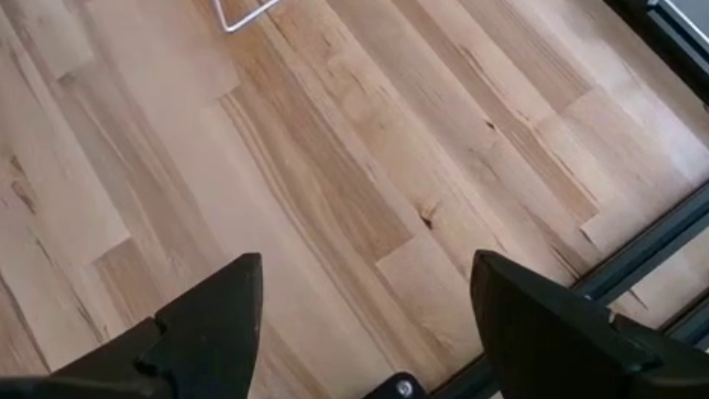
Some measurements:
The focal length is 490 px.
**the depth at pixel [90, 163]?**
354 millimetres

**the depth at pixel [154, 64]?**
375 millimetres

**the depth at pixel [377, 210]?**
354 millimetres

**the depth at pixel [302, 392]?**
322 millimetres

